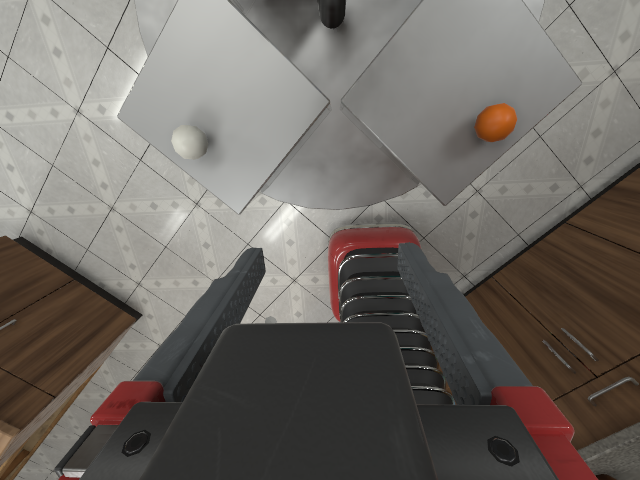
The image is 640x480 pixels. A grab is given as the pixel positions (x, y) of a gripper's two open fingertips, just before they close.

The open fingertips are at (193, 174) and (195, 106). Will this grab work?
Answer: Yes

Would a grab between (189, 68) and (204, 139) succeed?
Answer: No

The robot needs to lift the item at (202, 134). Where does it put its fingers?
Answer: [[188, 107], [204, 172]]

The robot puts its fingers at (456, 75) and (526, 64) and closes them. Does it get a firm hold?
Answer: No

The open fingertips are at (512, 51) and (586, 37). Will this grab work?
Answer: No

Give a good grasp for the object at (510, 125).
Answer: [[481, 157], [494, 85]]

